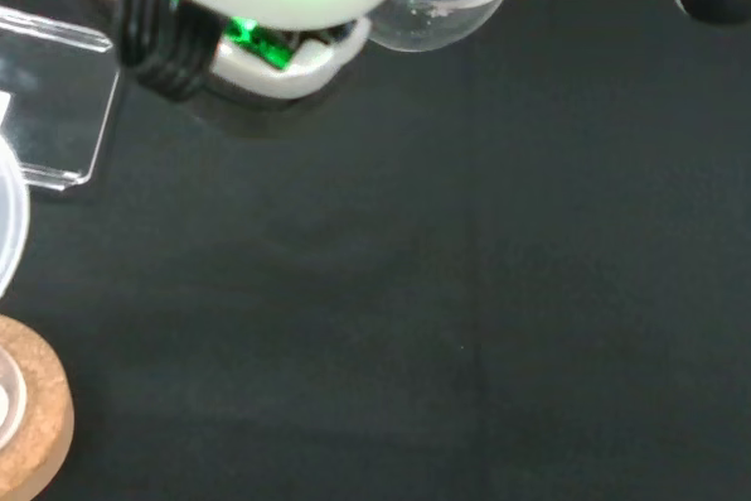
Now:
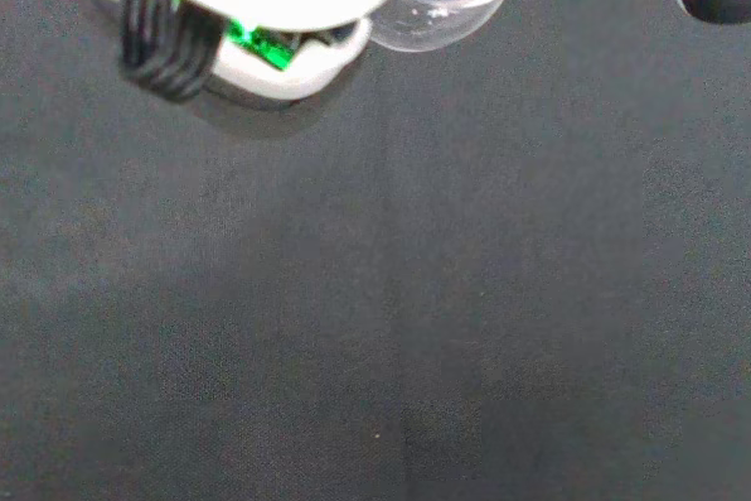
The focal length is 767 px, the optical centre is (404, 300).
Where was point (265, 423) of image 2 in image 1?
[410, 327]
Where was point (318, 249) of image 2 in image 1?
[439, 246]
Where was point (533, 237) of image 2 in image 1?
[558, 253]
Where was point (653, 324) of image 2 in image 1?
[626, 308]
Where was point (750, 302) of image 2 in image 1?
[687, 304]
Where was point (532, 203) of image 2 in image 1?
[558, 235]
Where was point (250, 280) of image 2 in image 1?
[404, 257]
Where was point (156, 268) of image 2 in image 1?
[358, 245]
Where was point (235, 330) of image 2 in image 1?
[396, 280]
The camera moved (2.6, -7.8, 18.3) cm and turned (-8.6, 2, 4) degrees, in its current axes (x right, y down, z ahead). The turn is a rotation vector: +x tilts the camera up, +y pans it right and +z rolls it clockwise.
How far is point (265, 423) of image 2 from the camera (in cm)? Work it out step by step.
Same point in image 1: (410, 327)
Lens distortion: small
Without the rotation = (410, 327) rotated by (8.6, -2, -4) degrees = (381, 212)
Parallax in y = 212 - 423 = -211 px
Pixels from centre = 212 - 300 = -88 px
Depth = (focal length * move down - pixels from centre * move ahead) / parallax = (767 * (-7.8) - (-88) * 18.3) / (-211) = (-5982.6 - (-1610.4)) / (-211) = -4372.2 / (-211) = 20.7 cm
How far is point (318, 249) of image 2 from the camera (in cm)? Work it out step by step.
Same point in image 1: (439, 246)
Lens distortion: small
Without the rotation = (439, 246) rotated by (8.6, -2, -4) degrees = (405, 127)
Parallax in y = 127 - 249 = -122 px
Pixels from centre = 127 - 300 = -173 px
Depth = (focal length * move down - pixels from centre * move ahead) / parallax = (767 * (-7.8) - (-173) * 18.3) / (-122) = (-5982.6 - (-3165.9)) / (-122) = -2816.7 / (-122) = 23.1 cm
